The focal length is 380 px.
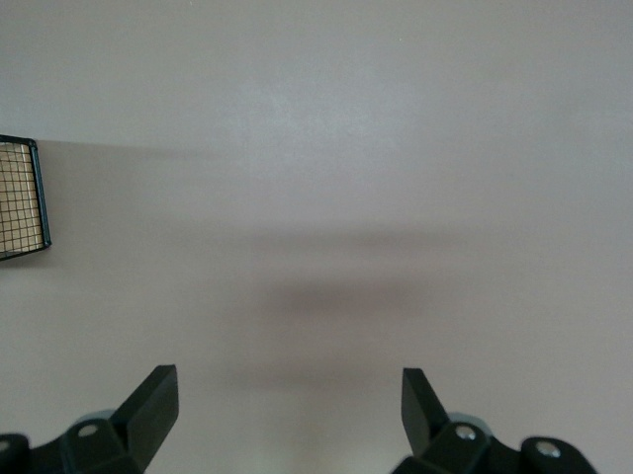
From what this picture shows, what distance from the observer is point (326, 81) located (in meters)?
0.511

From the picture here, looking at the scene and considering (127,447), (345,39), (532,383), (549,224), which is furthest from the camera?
(532,383)

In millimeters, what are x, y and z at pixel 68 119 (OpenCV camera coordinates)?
(-348, -165, 527)

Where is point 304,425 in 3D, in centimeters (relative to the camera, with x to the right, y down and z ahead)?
(-2.3, 29.4, 59.8)

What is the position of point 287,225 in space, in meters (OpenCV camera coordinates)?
(-0.045, -0.018, 0.546)

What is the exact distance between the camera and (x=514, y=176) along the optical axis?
528 mm

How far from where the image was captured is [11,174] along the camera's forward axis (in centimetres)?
51.5

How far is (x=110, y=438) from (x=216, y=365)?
19.90 inches

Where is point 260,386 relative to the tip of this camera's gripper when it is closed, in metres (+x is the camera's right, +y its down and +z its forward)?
(-0.079, 0.169, 0.425)

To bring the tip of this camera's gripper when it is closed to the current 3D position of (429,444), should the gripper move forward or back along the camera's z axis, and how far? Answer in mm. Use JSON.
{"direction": "back", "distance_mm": 56}

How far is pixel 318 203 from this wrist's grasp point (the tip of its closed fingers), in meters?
0.391

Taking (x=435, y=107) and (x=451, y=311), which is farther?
(x=451, y=311)

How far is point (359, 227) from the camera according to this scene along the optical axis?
0.545 m

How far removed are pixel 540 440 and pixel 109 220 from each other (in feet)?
1.913

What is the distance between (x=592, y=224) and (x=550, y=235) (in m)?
0.061

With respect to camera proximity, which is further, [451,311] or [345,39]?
[451,311]

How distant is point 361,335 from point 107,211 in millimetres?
413

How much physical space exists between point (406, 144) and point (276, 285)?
0.890 feet

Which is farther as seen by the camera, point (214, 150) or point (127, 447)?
point (214, 150)

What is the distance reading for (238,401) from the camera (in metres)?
0.594

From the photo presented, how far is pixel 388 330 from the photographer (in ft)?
1.869

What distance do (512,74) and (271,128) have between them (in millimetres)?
331

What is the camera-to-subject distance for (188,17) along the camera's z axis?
50.1 centimetres

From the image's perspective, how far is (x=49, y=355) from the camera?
589 mm

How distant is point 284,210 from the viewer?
21.35 inches

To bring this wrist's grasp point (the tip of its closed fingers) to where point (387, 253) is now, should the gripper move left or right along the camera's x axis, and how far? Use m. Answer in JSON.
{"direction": "right", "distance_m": 0.109}

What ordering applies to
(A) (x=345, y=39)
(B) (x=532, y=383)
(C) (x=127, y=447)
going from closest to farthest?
1. (C) (x=127, y=447)
2. (A) (x=345, y=39)
3. (B) (x=532, y=383)
